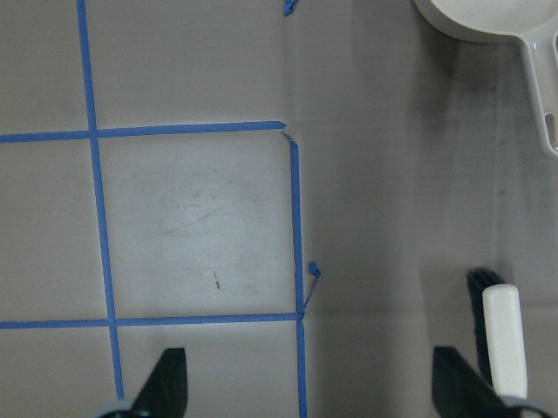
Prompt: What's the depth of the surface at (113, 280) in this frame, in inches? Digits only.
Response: 19.7

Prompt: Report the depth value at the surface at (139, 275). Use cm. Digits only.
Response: 49.9

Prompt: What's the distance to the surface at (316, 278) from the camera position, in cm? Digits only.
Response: 49.3

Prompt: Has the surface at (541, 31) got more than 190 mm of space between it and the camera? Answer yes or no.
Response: yes

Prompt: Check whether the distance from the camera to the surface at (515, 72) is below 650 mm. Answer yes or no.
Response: yes

